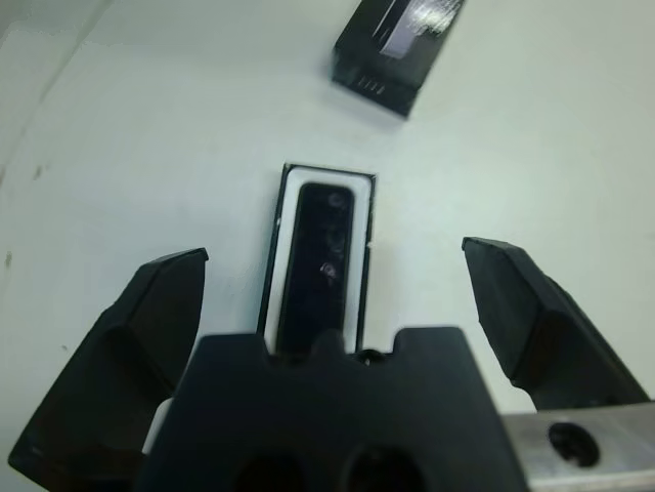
(1) Let me know the depth of point (337, 315). (Unit: cm)
Solution: 14.4
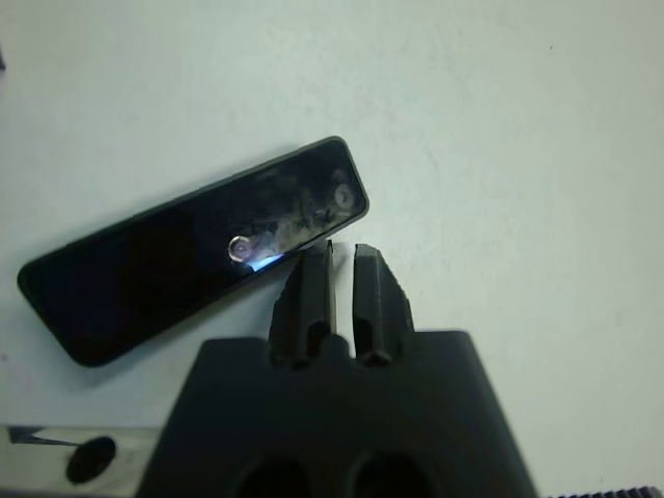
(2) Let me know the depth of point (22, 60). (Unit: cm)
Solution: 7.3
